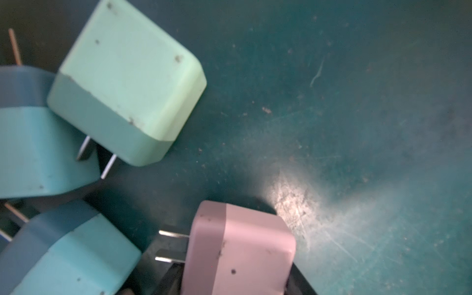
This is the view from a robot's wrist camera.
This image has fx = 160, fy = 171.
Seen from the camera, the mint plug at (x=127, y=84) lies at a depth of 0.060 m.
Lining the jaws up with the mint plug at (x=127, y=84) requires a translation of 0.039 m to the left and 0.083 m up.
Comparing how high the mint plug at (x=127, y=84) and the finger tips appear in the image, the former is higher.
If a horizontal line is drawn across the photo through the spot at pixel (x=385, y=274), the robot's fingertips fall above it.
